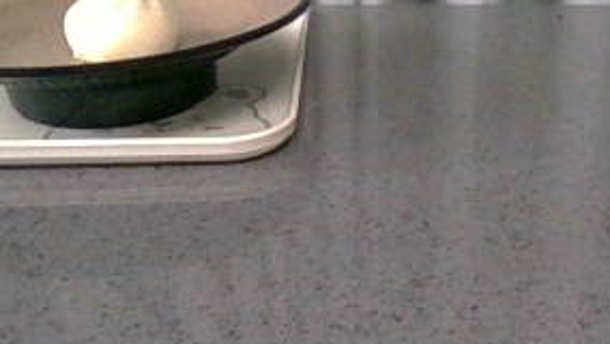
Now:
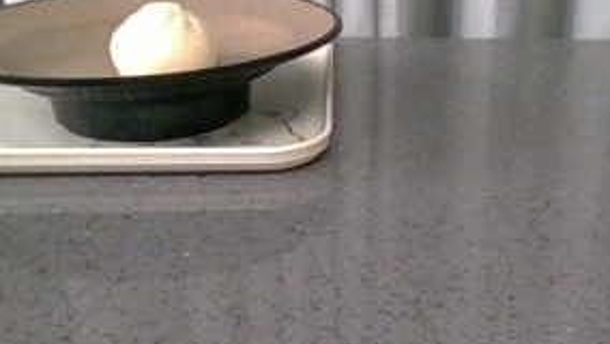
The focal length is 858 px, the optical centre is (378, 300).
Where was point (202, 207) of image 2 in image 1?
[156, 204]
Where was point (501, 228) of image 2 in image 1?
[470, 226]
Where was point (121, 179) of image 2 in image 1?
[73, 172]
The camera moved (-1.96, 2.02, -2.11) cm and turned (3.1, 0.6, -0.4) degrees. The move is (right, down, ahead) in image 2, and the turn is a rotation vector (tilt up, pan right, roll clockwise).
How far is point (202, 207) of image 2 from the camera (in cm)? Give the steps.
In image 1: (156, 204)
Lens distortion: small
Corrected for the turn = (156, 204) rotated by (-3.1, -0.6, 0.4) degrees = (148, 249)
Parallax in x = 148 - 202 = -54 px
Pixels from centre = 148 - 378 = -230 px
Depth = (focal length * move right - pixels from centre * move ahead) / parallax = (858 * (-1.96) - (-230) * (-2.11)) / (-54) = (-1681.68 - 485.3) / (-54) = -2166.98 / (-54) = 40.1 cm
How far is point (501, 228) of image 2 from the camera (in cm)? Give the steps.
In image 1: (470, 226)
Lens distortion: small
Corrected for the turn = (470, 226) rotated by (-3.1, -0.6, 0.4) degrees = (461, 273)
Parallax in y = 273 - 228 = 45 px
Pixels from centre = 273 - 300 = -27 px
Depth = (focal length * move down - pixels from centre * move ahead) / parallax = (858 * 2.02 - (-27) * (-2.11)) / 45 = (1733.16 - 56.97) / 45 = 1676.19 / 45 = 37.2 cm
